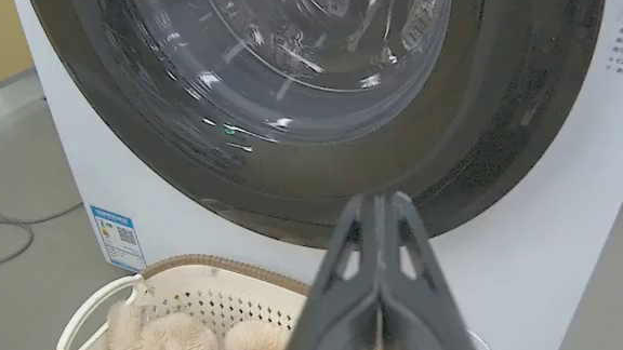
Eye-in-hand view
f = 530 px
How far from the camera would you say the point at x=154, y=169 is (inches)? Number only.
22.1
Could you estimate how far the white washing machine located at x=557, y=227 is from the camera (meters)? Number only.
0.427
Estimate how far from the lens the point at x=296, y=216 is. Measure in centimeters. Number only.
50.3
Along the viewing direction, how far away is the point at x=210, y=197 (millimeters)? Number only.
540
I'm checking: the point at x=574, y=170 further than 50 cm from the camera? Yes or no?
no
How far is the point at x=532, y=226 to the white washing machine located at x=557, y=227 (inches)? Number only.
0.8
